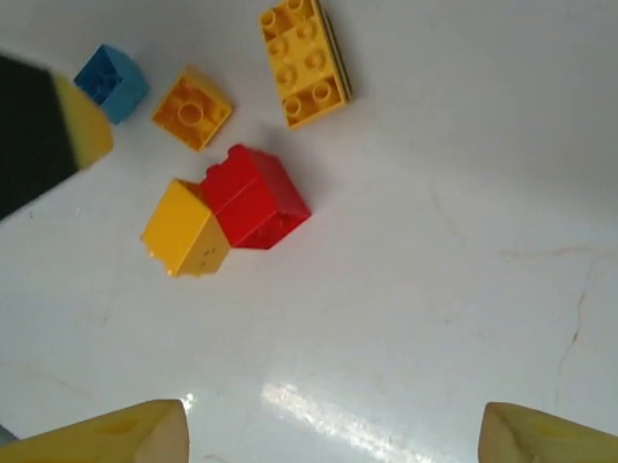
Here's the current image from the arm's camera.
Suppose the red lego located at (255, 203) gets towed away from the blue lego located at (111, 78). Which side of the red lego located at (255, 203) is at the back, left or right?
left

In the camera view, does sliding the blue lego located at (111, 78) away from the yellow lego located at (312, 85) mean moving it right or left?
left

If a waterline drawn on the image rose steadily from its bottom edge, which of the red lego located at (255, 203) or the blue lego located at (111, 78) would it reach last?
the blue lego

